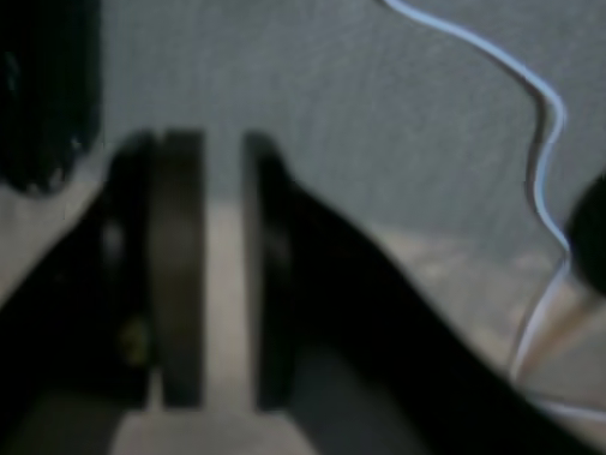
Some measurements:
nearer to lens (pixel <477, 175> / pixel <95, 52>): pixel <95, 52>
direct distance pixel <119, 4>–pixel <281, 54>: 14.8 cm
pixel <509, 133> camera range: 63.8 cm
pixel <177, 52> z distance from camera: 58.3 cm
